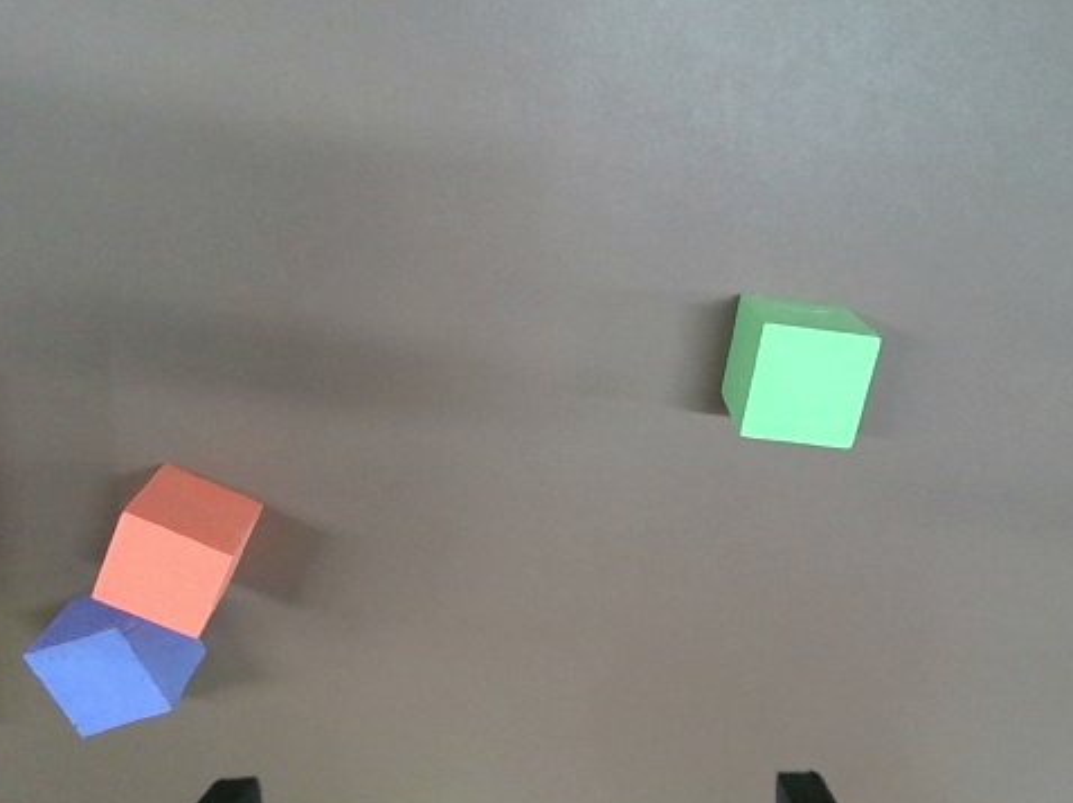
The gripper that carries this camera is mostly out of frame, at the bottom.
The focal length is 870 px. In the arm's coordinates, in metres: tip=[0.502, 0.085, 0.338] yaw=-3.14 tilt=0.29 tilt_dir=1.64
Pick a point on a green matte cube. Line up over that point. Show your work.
Green matte cube: at (806, 374)
Spot straight below the gripper: (541, 329)
Offset right in the image: about 0.133 m
Offset up in the image: about -0.011 m
Image right, in the arm's axes = (cos(yaw), sin(yaw)) = (cos(-3.14), sin(-3.14)) = (-1.000, -0.002)
Image up, in the arm's axes = (-sin(yaw), cos(yaw)) = (0.002, -1.000)
Move = offset right * image right + offset up * image up = 0.133 * (-1.000, -0.002) + (-0.011) * (0.002, -1.000) = (-0.133, 0.011) m
Target = tip + move = (0.502, 0.085) + (-0.133, 0.011) = (0.369, 0.096) m
Length of the move = sqrt((-0.133)^2 + 0.011^2) = 0.133 m
Lined up already (within 0.02 m)? 0.133 >= 0.02, so no
